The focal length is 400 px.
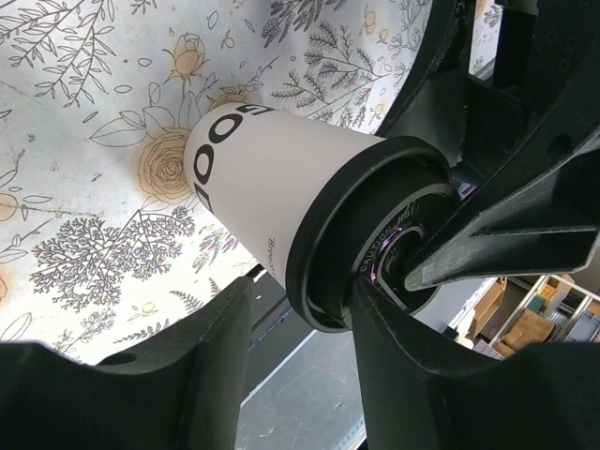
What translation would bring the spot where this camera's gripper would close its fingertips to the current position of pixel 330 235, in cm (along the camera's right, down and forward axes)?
(1.0, -1.7, -1.0)

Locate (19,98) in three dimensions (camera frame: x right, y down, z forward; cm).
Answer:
(-10.9, -4.9, 15.8)

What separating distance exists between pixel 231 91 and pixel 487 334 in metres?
4.329

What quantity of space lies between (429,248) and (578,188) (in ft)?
0.205

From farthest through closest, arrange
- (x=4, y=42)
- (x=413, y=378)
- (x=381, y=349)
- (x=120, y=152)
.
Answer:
(x=120, y=152) > (x=4, y=42) > (x=381, y=349) > (x=413, y=378)

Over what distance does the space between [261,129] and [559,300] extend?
455.6 cm

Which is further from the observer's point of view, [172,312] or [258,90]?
[172,312]

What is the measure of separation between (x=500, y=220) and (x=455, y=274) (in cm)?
3.0

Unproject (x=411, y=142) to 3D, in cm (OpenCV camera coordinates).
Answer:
(4.0, -3.0, 14.5)

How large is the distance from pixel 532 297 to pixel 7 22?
4.549 metres

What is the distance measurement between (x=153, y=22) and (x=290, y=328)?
0.269 metres

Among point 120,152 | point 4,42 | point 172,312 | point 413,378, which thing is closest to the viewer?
point 413,378

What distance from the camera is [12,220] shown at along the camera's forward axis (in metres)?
0.176

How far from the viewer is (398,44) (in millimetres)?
298

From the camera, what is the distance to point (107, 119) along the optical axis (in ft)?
0.602

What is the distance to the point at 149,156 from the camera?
0.205 meters

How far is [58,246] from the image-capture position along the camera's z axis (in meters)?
0.194

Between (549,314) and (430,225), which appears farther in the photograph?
(549,314)

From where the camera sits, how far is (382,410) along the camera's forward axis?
84 mm

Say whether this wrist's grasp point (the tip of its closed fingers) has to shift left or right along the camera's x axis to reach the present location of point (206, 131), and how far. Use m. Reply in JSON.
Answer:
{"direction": "left", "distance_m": 0.048}

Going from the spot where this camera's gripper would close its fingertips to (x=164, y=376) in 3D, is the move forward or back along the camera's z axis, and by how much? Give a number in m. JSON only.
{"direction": "back", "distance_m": 0.092}

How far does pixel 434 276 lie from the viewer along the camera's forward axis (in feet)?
0.548

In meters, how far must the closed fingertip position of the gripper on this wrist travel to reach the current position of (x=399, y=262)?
0.040

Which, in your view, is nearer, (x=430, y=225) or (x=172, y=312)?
(x=430, y=225)

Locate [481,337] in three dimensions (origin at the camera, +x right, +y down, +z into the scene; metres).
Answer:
(1.807, 1.125, 3.946)

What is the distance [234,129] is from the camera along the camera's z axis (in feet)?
0.626

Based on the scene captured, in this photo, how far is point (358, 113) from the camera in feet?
0.988
